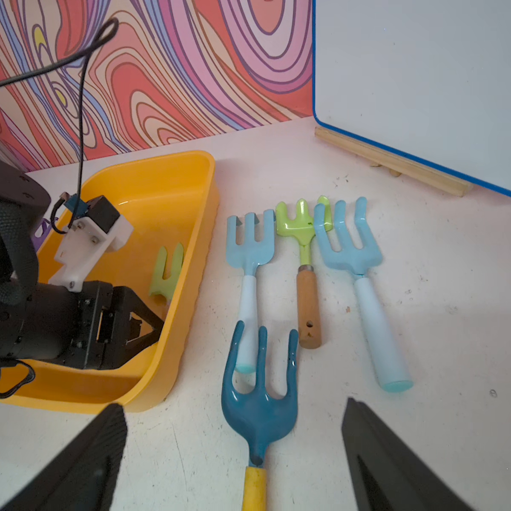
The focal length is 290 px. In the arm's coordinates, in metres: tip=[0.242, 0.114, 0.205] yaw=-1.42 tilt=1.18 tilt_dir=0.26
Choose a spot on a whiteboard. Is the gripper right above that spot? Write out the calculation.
Whiteboard: at (480, 87)
Spot straight below the gripper: (300, 478)
Gap right in the image ≈ 0.211 m
Gap up in the image ≈ 0.256 m
Image right, in the arm's axes = (cos(yaw), sin(yaw)) = (cos(-1.42), sin(-1.42)) = (0.150, -0.989)
Image up, in the arm's axes = (-sin(yaw), cos(yaw)) = (0.989, 0.150)
Move = gap right × image right + gap up × image up = 0.211 × (0.150, -0.989) + 0.256 × (0.989, 0.150) = (0.285, -0.170) m
Goal = tip + move = (0.242, 0.114) + (0.285, -0.170) = (0.527, -0.056) m
Distance to move = √(0.285² + (-0.170)²) = 0.332 m
Lined up (within 0.02 m)? 0.332 ≥ 0.02, so no
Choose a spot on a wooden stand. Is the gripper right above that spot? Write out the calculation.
Wooden stand: at (452, 185)
Spot straight below the gripper: (300, 478)
Gap right in the image ≈ 0.201 m
Gap up in the image ≈ 0.236 m
Image right, in the arm's axes = (cos(yaw), sin(yaw)) = (cos(-1.42), sin(-1.42)) = (0.150, -0.989)
Image up, in the arm's axes = (-sin(yaw), cos(yaw)) = (0.989, 0.150)
Move = gap right × image right + gap up × image up = 0.201 × (0.150, -0.989) + 0.236 × (0.989, 0.150) = (0.264, -0.163) m
Goal = tip + move = (0.242, 0.114) + (0.264, -0.163) = (0.506, -0.049) m
Distance to move = √(0.264² + (-0.163)²) = 0.310 m
Lined up (within 0.02 m)? 0.310 ≥ 0.02, so no
